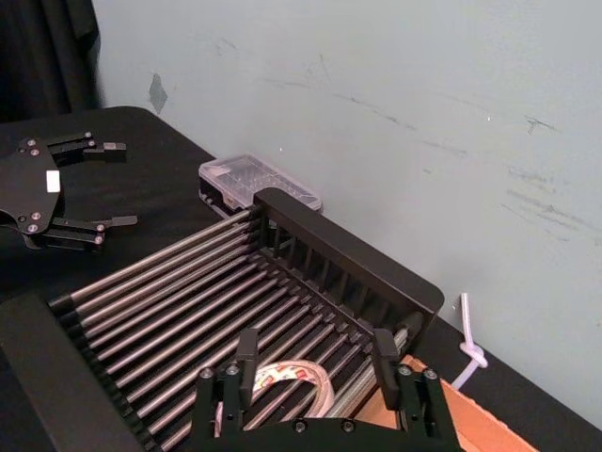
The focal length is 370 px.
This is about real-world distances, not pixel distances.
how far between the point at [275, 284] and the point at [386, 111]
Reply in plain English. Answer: The real-world distance between the point at [275, 284] and the point at [386, 111] is approximately 0.214 m.
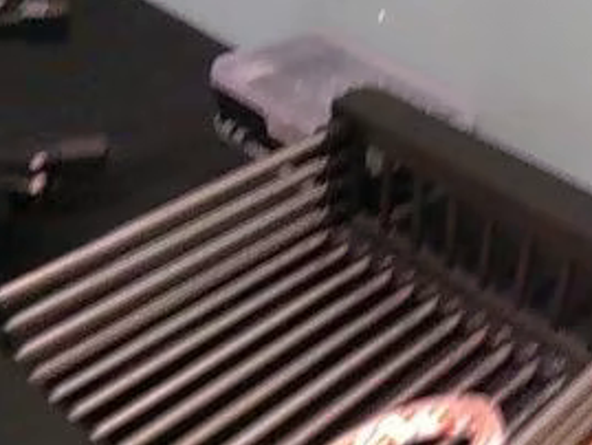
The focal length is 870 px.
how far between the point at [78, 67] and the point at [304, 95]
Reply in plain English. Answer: The real-world distance between the point at [78, 67] and the point at [304, 95] is approximately 0.229 m.
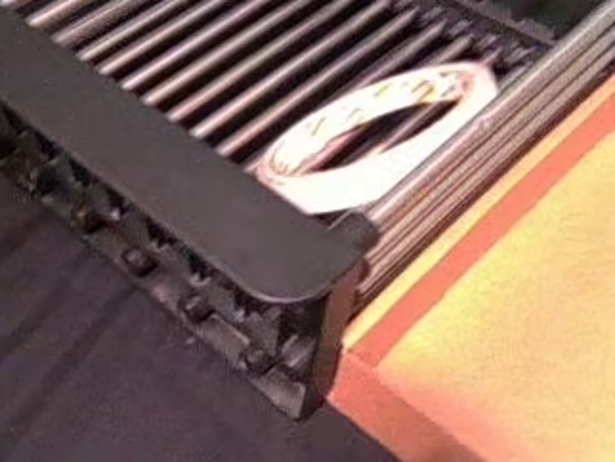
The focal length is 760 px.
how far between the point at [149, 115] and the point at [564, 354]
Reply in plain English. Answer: The real-world distance between the point at [149, 115] and the point at [564, 354] is approximately 0.174 m.
